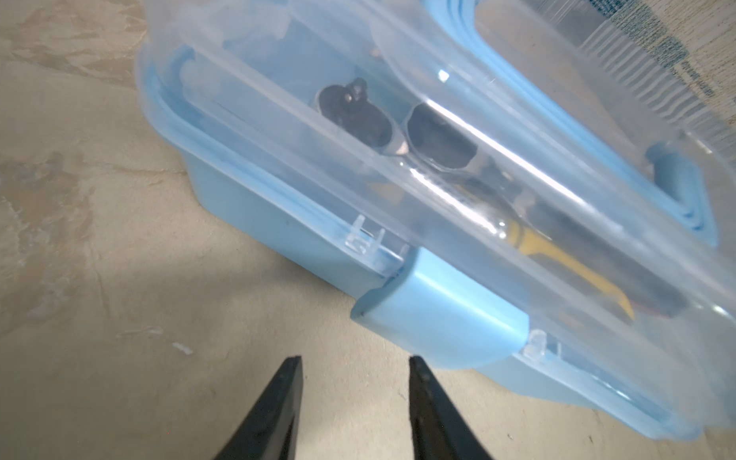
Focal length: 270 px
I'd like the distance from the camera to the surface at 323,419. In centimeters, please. Roughly 14 centimeters
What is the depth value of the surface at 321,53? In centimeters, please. Roughly 7 centimeters
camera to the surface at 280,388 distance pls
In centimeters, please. Roughly 8 centimeters
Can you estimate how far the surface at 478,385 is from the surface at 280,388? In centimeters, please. Roughly 15 centimeters
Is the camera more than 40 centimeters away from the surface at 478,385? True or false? False
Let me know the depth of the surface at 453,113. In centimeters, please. Roughly 7 centimeters
